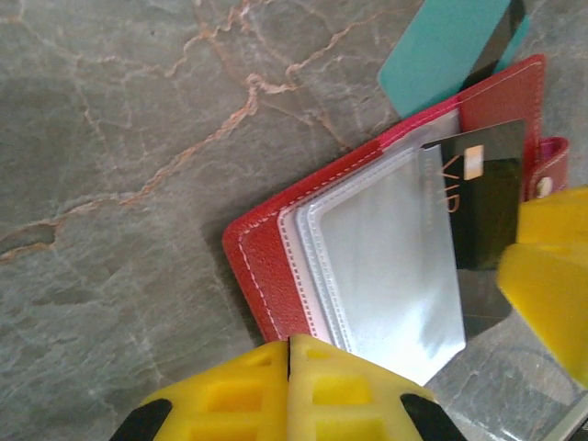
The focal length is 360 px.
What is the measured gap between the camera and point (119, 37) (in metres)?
0.07

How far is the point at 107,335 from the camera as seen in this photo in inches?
3.14

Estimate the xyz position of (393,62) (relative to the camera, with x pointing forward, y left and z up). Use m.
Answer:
(0.114, -0.033, 0.050)

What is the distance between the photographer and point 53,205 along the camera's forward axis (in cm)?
6.9

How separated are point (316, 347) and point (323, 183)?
4.3cm

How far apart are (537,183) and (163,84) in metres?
0.16

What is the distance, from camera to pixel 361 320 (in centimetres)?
11.6

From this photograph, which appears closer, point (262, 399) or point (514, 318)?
point (262, 399)

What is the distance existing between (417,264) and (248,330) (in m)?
0.06

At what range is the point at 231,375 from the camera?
72 millimetres

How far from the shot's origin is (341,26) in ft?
0.33

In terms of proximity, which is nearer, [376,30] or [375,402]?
[375,402]

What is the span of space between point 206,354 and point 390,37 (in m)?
0.11

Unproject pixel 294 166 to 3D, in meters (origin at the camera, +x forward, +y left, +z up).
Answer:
(0.100, -0.001, 0.015)

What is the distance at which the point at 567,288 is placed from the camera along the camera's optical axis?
3.84 inches

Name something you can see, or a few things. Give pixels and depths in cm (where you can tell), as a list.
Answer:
- tabletop [110,138]: 7.3 cm
- clear sleeve [386,266]

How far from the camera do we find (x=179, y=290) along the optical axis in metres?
0.09
